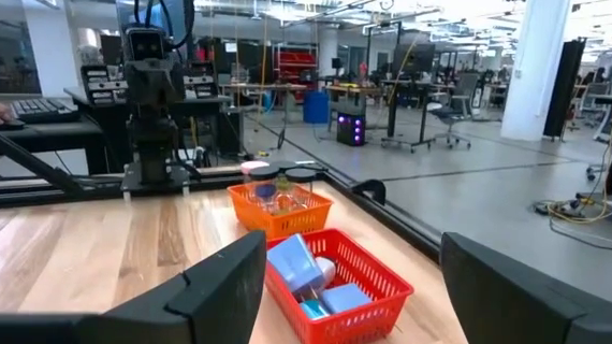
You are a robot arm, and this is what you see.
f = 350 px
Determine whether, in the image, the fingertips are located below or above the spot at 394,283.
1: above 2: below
1
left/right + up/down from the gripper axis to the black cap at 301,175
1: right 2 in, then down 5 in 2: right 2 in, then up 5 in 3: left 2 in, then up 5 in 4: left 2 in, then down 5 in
4
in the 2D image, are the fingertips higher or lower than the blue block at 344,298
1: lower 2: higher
2
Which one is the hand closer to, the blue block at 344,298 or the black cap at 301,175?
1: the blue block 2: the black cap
1
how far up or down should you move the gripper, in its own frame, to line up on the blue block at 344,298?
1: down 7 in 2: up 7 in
1
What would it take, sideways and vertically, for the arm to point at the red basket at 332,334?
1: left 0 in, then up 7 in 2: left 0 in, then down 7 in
2
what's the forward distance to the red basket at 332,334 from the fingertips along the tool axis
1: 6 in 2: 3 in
1
